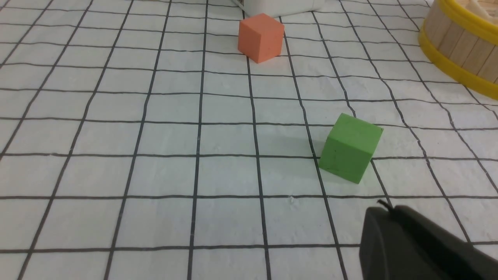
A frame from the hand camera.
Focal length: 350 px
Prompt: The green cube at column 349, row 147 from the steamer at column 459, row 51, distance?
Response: 23.2 cm

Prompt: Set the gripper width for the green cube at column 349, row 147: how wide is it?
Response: 3.5 cm

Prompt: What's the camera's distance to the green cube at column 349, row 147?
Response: 26.2 cm

